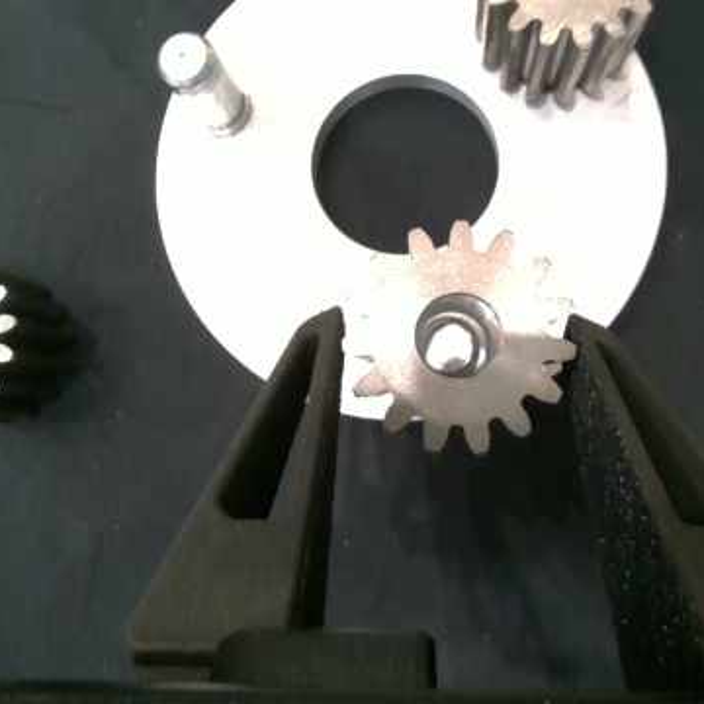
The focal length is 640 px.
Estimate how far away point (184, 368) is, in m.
0.18
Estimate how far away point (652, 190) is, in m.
0.17
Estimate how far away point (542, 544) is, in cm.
16.8
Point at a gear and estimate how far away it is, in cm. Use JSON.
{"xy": [460, 319], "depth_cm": 11.4}
